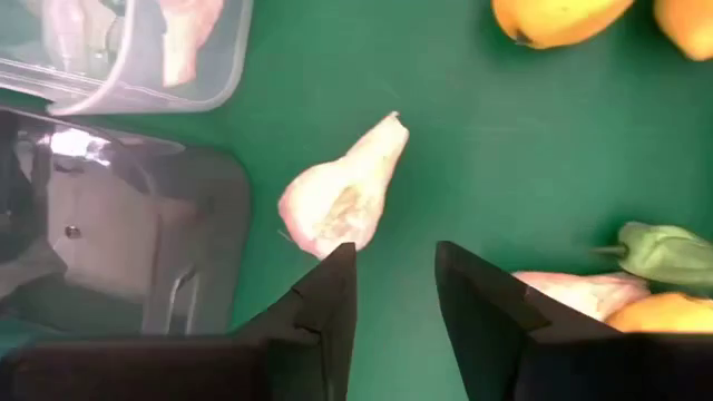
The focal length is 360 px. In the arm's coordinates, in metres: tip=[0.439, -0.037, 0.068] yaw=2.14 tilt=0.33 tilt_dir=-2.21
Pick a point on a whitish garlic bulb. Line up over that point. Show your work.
Whitish garlic bulb: at (339, 203)
Spot straight below the gripper: (393, 231)
Error right in the image ~ -0.022 m
Error up in the image ~ 0.016 m
Image right, in the arm's axes = (cos(yaw), sin(yaw)) = (cos(2.14), sin(2.14)) = (-0.539, 0.842)
Image up, in the arm's axes = (-sin(yaw), cos(yaw)) = (-0.842, -0.539)
Move = error right * image right + error up * image up = -0.022 * (-0.539, 0.842) + 0.016 * (-0.842, -0.539) = (-0.002, -0.027) m
Target = tip + move = (0.439, -0.037) + (-0.002, -0.027) = (0.437, -0.064) m
Length of the move = sqrt((-0.002)**2 + (-0.027)**2) = 0.027 m
Lined up before the move (within 0.02 m)? 0.027 >= 0.02, so no
